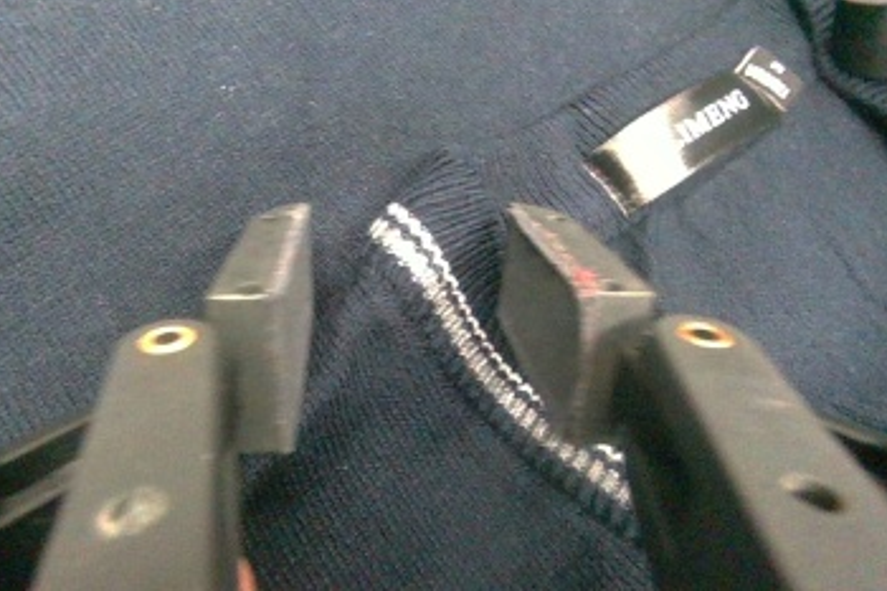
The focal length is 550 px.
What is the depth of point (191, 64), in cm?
10.4
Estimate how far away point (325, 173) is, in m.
0.105
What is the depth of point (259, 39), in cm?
10.9
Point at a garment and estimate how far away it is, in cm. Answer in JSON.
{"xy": [82, 120], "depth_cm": 9.6}
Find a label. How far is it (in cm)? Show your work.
Position in the image: (710, 120)
Edges: (676, 94), (714, 158)
Apparent size = √((714 - 676)² + (158 - 94)²) = 74 px
Actual size ≈ 1.7 cm
Depth = focal length · actual size / apparent size = 550 · 1.7 / 74 = 12.6 cm
